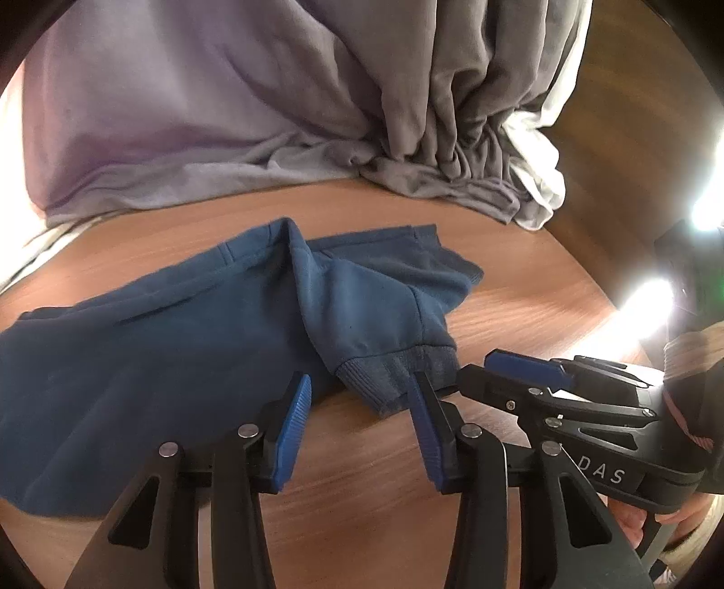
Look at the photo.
Question: Which of the wooden table near x=362, y=475 and the spot at pixel x=149, y=289 is at the front, depth-wise?
Answer: Comparing the wooden table near x=362, y=475 with the spot at pixel x=149, y=289, the nearer to the camera is the wooden table near x=362, y=475.

